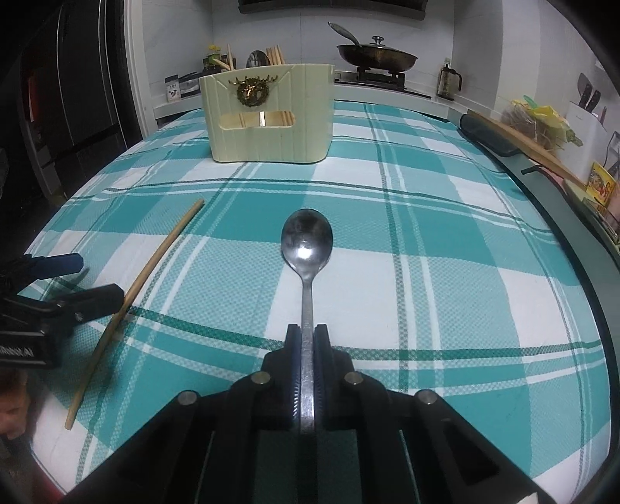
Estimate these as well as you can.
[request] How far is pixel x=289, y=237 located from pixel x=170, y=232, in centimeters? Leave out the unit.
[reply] 12
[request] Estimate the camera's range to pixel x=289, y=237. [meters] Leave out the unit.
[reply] 0.16
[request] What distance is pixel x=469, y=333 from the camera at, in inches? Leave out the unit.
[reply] 5
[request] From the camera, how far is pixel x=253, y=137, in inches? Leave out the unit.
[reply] 10
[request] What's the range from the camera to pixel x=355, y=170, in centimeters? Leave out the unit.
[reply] 26
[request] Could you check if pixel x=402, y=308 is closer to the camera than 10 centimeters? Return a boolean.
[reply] False
